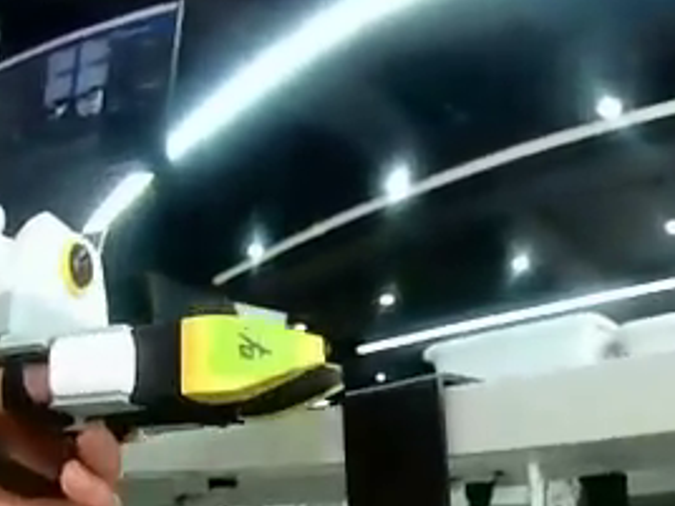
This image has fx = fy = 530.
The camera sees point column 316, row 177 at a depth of 4.01 m.
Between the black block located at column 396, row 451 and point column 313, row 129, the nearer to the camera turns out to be the black block located at column 396, row 451.
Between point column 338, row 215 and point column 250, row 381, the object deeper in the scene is point column 338, row 215.
